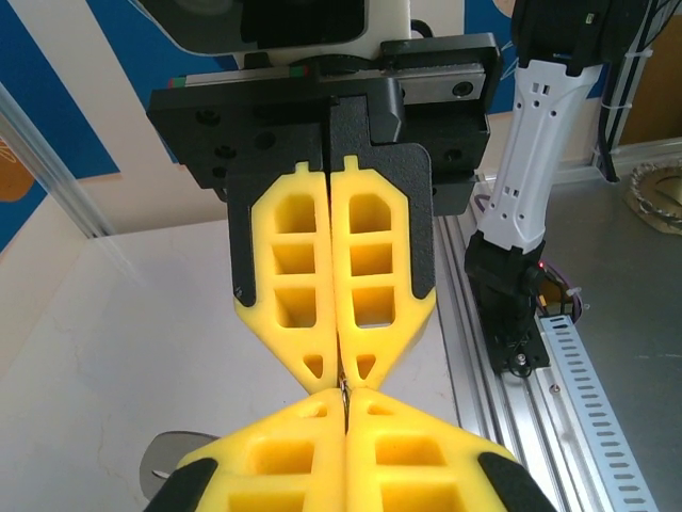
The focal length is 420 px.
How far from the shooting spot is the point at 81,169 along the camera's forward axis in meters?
0.815

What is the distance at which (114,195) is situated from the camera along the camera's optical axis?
33.95 inches

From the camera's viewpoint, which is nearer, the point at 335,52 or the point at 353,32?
the point at 353,32

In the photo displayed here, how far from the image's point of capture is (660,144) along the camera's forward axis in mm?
764

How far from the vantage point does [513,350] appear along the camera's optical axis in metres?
0.540

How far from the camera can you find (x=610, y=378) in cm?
50.3

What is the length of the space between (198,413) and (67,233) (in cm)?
53.2

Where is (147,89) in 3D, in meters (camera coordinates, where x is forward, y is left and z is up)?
(0.697, 0.326, 0.279)

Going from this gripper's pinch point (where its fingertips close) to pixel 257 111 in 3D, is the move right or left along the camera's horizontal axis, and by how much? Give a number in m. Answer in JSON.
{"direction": "left", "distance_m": 0.025}

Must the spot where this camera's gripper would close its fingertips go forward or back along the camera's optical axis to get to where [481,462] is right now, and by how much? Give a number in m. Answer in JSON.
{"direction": "back", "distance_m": 0.031}

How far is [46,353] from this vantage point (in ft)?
2.282

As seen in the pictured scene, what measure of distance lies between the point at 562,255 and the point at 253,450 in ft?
2.212

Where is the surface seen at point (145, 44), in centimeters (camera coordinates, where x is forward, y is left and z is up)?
(64.7, 30.6, 32.9)

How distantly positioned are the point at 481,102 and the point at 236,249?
0.085 meters

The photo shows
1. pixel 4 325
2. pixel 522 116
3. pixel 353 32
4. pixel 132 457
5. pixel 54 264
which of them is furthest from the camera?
pixel 54 264

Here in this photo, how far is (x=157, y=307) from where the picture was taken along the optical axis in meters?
0.723

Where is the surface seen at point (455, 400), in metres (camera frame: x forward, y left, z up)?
(0.522, -0.142, -0.181)

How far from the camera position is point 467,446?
0.066 meters

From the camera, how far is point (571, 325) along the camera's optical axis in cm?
55.8

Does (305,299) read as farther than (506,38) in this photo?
No

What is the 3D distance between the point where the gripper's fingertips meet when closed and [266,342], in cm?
2.7

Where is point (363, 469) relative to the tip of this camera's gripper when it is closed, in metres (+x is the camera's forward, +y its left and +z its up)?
(-0.032, -0.002, 0.003)

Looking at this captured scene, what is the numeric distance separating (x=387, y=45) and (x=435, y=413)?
48.1 cm

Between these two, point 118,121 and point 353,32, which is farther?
point 118,121

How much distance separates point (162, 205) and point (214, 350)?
15.44 inches

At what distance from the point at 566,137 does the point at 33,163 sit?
34.41 inches

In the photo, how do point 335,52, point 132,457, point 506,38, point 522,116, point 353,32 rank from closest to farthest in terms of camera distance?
point 353,32 → point 335,52 → point 522,116 → point 132,457 → point 506,38
